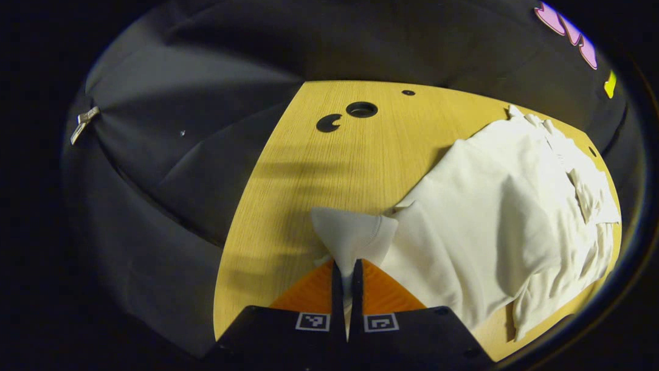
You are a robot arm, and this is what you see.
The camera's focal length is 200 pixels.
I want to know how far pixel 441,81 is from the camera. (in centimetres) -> 32.4 centimetres
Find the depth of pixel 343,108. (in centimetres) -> 31.9 centimetres
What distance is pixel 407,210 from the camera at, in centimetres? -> 17.6 centimetres
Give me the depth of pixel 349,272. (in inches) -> 4.7 inches
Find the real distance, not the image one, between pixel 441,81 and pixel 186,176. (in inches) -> 25.7 inches
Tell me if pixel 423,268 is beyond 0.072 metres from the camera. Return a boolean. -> true
